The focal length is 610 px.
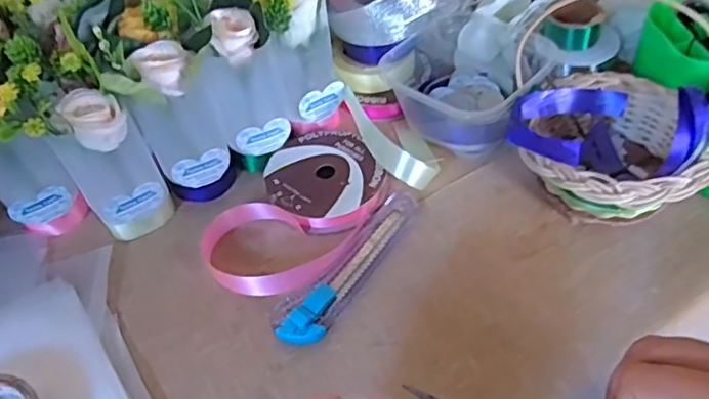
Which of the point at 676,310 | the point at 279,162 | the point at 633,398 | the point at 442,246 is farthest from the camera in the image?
the point at 279,162

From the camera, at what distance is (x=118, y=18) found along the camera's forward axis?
1.483 feet

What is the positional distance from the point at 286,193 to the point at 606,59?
0.280 m

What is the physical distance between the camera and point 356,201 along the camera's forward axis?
0.449 meters

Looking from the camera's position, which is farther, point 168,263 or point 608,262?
point 168,263

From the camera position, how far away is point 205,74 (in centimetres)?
44.2

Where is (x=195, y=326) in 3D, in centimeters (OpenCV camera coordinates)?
(-10.9, 8.7, 41.6)

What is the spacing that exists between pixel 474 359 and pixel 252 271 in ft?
0.551

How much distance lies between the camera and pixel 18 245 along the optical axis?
48.9 centimetres

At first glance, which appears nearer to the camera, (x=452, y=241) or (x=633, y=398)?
(x=633, y=398)

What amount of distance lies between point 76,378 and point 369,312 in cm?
19.5

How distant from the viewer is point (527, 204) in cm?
45.4

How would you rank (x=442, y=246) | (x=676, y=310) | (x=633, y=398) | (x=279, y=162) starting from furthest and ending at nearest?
(x=279, y=162) → (x=442, y=246) → (x=676, y=310) → (x=633, y=398)

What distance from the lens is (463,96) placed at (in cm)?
50.9

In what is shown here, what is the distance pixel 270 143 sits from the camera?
0.493 meters

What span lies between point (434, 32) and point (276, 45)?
163 mm

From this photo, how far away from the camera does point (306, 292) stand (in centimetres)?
42.0

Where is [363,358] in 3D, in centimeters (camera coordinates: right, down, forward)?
(0.6, 10.1, 38.7)

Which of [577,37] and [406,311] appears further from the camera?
[577,37]

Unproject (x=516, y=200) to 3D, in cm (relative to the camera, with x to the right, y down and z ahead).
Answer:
(12.2, 0.0, 45.8)

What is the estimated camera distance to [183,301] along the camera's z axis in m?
0.430

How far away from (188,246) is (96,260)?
2.76 inches

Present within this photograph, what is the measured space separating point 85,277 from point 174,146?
11.8cm
